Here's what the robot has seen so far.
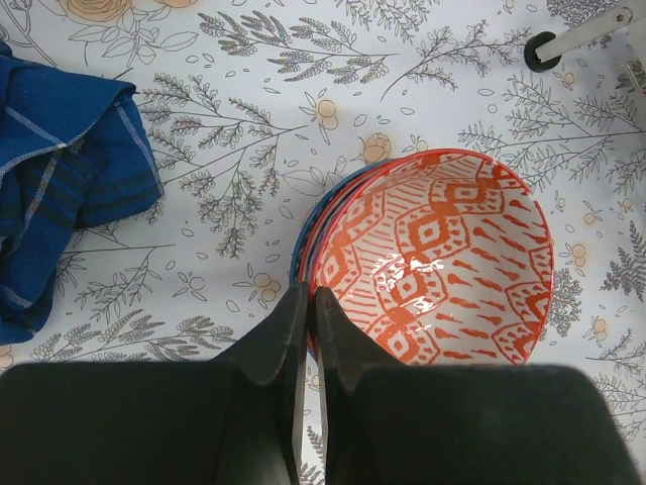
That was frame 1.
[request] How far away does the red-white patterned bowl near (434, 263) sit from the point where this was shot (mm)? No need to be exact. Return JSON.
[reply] {"result_mm": 201}
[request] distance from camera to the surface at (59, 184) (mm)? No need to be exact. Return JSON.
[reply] {"result_mm": 173}
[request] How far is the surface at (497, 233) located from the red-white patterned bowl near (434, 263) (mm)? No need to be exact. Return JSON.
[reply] {"result_mm": 33}
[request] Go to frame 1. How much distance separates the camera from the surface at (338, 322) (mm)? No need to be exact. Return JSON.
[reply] {"result_mm": 103}
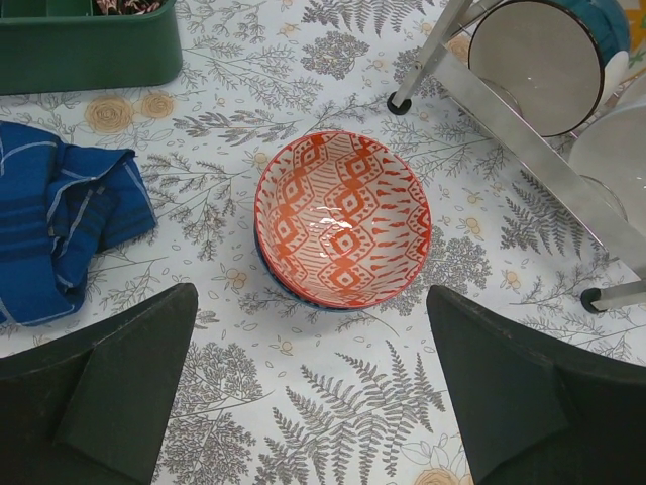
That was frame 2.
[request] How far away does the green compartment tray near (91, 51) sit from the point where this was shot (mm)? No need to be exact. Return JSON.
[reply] {"result_mm": 298}
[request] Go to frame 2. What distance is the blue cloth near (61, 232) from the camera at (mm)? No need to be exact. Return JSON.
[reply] {"result_mm": 258}
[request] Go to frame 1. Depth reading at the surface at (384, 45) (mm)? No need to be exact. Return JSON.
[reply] {"result_mm": 235}
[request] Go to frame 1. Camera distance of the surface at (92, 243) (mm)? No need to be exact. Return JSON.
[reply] {"result_mm": 212}
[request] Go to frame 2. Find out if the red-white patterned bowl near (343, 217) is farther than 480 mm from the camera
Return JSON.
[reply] {"result": false}
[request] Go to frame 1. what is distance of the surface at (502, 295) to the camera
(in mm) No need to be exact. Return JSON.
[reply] {"result_mm": 190}
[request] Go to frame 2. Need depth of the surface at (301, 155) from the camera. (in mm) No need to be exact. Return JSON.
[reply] {"result_mm": 265}
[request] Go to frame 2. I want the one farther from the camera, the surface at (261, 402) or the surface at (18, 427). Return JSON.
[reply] {"result": "surface at (261, 402)"}
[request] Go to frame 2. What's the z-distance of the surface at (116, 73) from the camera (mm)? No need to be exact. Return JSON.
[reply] {"result_mm": 329}
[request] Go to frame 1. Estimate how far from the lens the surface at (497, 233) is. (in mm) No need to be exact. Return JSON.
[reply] {"result_mm": 186}
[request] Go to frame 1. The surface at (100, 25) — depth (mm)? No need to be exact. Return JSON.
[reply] {"result_mm": 204}
